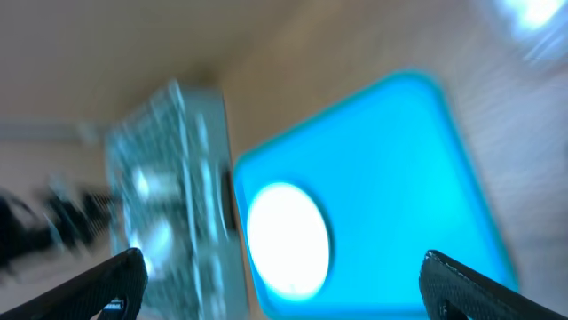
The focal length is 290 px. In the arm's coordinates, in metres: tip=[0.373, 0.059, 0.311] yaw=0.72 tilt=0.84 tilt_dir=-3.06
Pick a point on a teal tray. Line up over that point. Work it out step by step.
Teal tray: pixel (382, 178)
Going straight down, the gripper lands at: (464, 196)
Gap right in the image ≈ -0.100 m
Gap up in the image ≈ 0.018 m
Image right, in the arm's axes = (cos(yaw), sin(yaw)) = (cos(0.72), sin(0.72)) = (0.752, 0.659)
Image up, in the arm's axes = (-sin(yaw), cos(yaw)) = (-0.659, 0.752)
Move = gap right * image right + gap up * image up = -0.100 * (0.752, 0.659) + 0.018 * (-0.659, 0.752) = (-0.087, -0.052) m
Target = tip + move = (0.373, 0.059) + (-0.087, -0.052) = (0.286, 0.007) m
Distance to move = sqrt((-0.087)^2 + (-0.052)^2) = 0.101 m
Lined up before the move (within 0.02 m)? 0.101 >= 0.02, so no
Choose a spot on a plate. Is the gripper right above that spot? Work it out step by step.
Plate: pixel (286, 238)
Going straight down, the gripper lands at: (464, 196)
Gap right in the image ≈ -0.275 m
Gap up in the image ≈ -0.094 m
Image right, in the arm's axes = (cos(yaw), sin(yaw)) = (cos(0.72), sin(0.72)) = (0.752, 0.659)
Image up, in the arm's axes = (-sin(yaw), cos(yaw)) = (-0.659, 0.752)
Move = gap right * image right + gap up * image up = -0.275 * (0.752, 0.659) + (-0.094) * (-0.659, 0.752) = (-0.145, -0.252) m
Target = tip + move = (0.373, 0.059) + (-0.145, -0.252) = (0.228, -0.193) m
Distance to move = sqrt((-0.145)^2 + (-0.252)^2) = 0.291 m
Lined up (within 0.02 m)? 0.291 >= 0.02, so no
